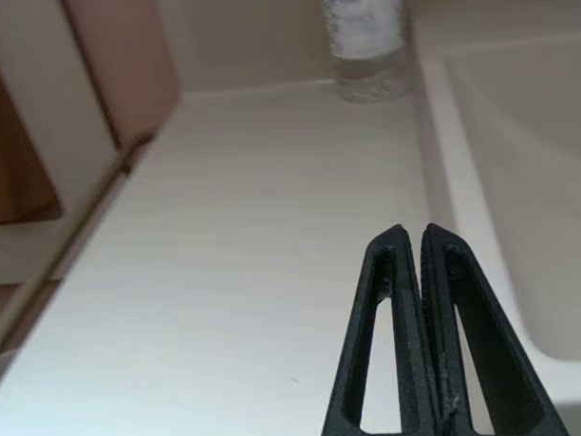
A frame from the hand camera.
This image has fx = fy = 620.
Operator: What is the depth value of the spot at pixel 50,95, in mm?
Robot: 643
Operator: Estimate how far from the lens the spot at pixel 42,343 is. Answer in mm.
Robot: 331
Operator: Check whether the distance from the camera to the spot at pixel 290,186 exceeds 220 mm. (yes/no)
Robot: Yes.
